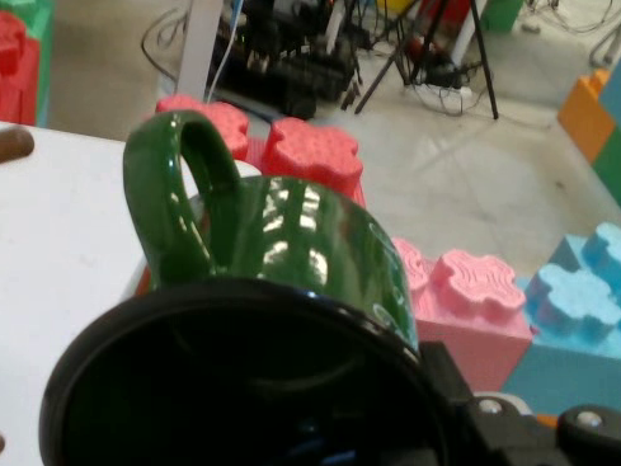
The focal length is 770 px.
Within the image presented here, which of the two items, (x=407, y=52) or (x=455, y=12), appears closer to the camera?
(x=407, y=52)

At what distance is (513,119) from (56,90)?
1517 millimetres

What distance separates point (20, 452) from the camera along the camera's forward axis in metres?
0.480

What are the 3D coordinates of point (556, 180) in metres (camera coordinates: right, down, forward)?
(0.754, -0.159, 2.417)

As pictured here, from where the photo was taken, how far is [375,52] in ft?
9.365

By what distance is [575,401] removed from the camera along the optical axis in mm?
1257

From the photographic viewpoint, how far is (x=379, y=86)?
103.04 inches

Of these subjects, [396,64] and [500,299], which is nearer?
[500,299]

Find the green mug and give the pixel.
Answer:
[299, 235]

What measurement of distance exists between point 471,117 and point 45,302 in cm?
220.6

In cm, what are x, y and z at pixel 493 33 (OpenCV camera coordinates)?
(79.2, -86.8, 343.5)

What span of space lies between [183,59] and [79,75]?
938 millimetres

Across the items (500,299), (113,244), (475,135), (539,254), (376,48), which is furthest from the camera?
(376,48)

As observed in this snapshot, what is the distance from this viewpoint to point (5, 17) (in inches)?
43.05

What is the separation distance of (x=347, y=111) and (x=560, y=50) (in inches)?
59.50

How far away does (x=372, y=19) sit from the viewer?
3.059 m

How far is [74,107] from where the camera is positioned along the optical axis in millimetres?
2069

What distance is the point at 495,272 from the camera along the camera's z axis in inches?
47.13
